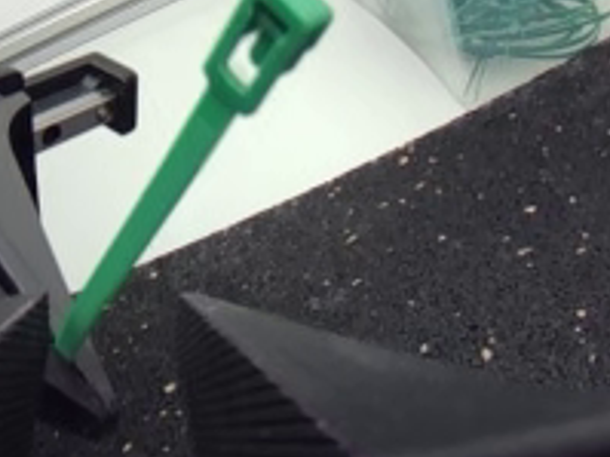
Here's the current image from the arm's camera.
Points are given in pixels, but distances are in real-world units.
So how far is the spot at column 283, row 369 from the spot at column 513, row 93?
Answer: 0.412 meters
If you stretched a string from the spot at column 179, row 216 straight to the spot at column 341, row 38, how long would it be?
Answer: 0.209 meters
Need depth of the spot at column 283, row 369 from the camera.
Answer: 0.069 meters
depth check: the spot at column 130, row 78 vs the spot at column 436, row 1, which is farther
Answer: the spot at column 436, row 1
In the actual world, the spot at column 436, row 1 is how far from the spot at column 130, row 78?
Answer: 0.263 meters
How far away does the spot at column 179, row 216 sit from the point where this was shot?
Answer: 0.461 meters
